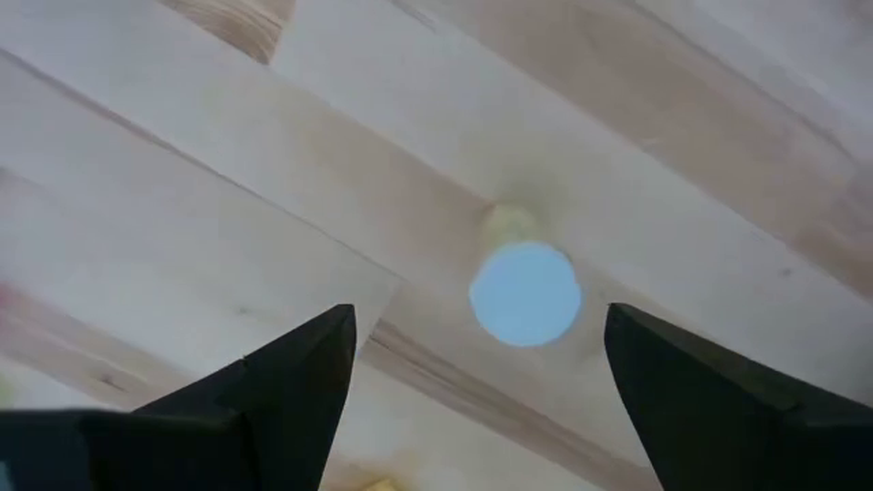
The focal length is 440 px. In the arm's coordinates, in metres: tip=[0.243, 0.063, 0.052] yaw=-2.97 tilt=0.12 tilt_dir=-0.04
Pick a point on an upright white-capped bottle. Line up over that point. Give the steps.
Upright white-capped bottle: at (525, 289)
Going straight down, the gripper lands at: (485, 320)
Offset right in the image ≈ 0.009 m
Offset up in the image ≈ 0.008 m
Image right, in the arm's axes = (cos(yaw), sin(yaw)) = (cos(-2.97), sin(-2.97)) = (-0.985, -0.171)
Image up, in the arm's axes = (-sin(yaw), cos(yaw)) = (0.171, -0.985)
Move = offset right * image right + offset up * image up = 0.009 * (-0.985, -0.171) + 0.008 * (0.171, -0.985) = (-0.007, -0.009) m
Goal = tip + move = (0.243, 0.063) + (-0.007, -0.009) = (0.236, 0.054) m
Length of the move = sqrt((-0.007)^2 + (-0.009)^2) = 0.011 m
Lined up already (within 0.02 m)? 0.011 < 0.02, so yes
